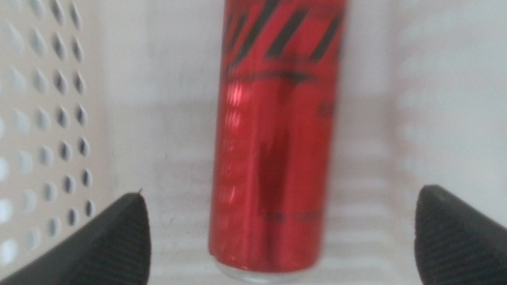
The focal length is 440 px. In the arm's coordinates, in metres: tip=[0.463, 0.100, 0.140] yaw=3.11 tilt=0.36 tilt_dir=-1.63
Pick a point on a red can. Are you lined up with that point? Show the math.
Red can: pixel (276, 121)
Going straight down, the gripper lands at: (278, 178)
Offset right in the picture ≈ 0.000 m
Offset up in the picture ≈ 0.024 m
Picture right, in the arm's axes = (cos(yaw), sin(yaw)) = (cos(3.11), sin(3.11)) = (-1.000, 0.032)
Picture up, in the arm's axes = (-sin(yaw), cos(yaw)) = (-0.032, -1.000)
Move = offset right · picture right + offset up · picture up = 0.000 · (-1.000, 0.032) + 0.024 · (-0.032, -1.000) = (-0.001, -0.024) m
New position = tip + move = (0.463, 0.100) + (-0.001, -0.024) = (0.462, 0.076) m
Distance to move = √((-0.001)² + (-0.024)²) = 0.024 m
Lined up (within 0.02 m)? 0.024 ≥ 0.02, so no
